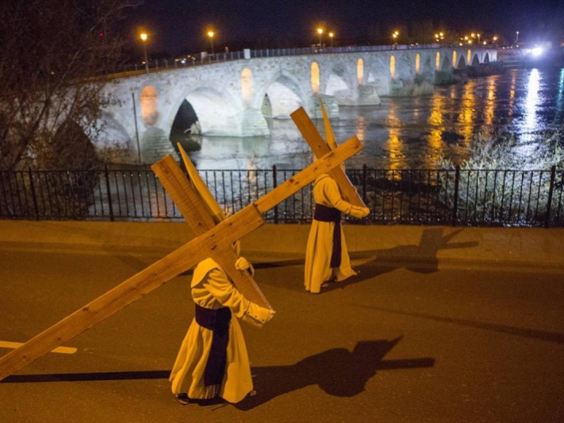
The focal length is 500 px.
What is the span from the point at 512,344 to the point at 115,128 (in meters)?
30.0

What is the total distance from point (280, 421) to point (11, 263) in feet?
17.8

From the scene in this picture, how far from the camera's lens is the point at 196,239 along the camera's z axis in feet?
10.7

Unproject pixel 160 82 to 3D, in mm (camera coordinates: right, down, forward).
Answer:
(-8044, -8516, 33246)

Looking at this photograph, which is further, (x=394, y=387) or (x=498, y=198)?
(x=498, y=198)

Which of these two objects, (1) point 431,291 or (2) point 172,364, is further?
(1) point 431,291

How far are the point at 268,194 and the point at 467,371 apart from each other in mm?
2733

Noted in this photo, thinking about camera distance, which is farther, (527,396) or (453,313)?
(453,313)

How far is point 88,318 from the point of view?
11.7 feet

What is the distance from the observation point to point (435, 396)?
4205 mm

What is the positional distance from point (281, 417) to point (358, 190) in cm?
1575

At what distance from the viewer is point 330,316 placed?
18.5ft

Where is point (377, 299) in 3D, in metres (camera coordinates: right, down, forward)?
(1.15, 1.05, 6.05)

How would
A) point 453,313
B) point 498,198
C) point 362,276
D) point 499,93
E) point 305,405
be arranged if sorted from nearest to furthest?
point 305,405
point 453,313
point 362,276
point 498,198
point 499,93

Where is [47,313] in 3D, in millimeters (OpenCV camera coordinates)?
(-2719, 1176, 5788)

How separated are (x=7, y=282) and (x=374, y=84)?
206 feet

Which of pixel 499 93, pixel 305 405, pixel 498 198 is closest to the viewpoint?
pixel 305 405

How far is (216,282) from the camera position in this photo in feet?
11.1

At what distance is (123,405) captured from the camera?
13.5 feet

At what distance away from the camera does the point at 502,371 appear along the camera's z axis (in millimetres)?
4553

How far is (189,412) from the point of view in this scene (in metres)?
4.00

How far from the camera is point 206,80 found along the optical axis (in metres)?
38.8

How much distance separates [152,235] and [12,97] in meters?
7.24
